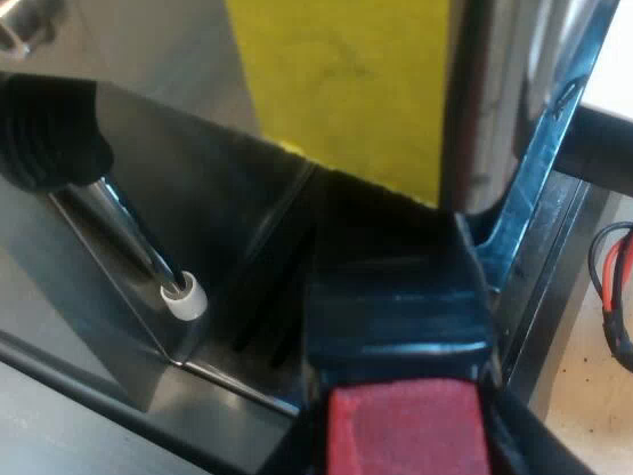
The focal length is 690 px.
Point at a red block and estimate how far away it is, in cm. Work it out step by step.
Position in the image: (406, 447)
Opposite edges: (327, 458), (487, 458)
Size in pixels = 487 − 327 = 160 px
Real size ≈ 2.0 cm
Depth = focal length × real size ÷ size in pixels = 690 × 2.0 ÷ 160 = 8.6 cm
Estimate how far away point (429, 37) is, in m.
0.066
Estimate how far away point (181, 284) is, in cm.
23.3
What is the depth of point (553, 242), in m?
0.286
